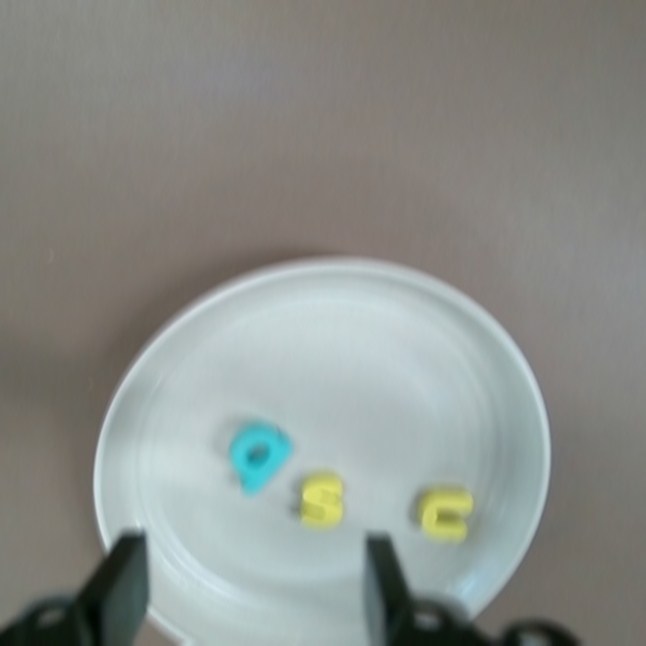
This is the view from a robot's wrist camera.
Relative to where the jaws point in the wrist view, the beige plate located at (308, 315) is 2.6 inches up.
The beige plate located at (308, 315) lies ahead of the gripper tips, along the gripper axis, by 3.5 inches.
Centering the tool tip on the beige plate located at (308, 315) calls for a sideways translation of 0.7 inches to the right.
